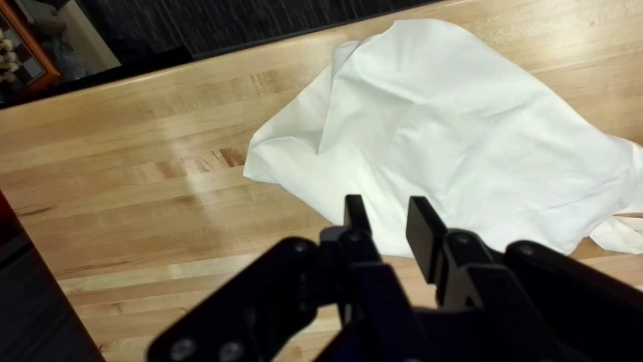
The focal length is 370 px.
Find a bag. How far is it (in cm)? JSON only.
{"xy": [452, 126], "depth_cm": 29.7}
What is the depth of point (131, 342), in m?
0.622
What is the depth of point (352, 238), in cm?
12.4
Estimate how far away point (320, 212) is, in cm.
39.5
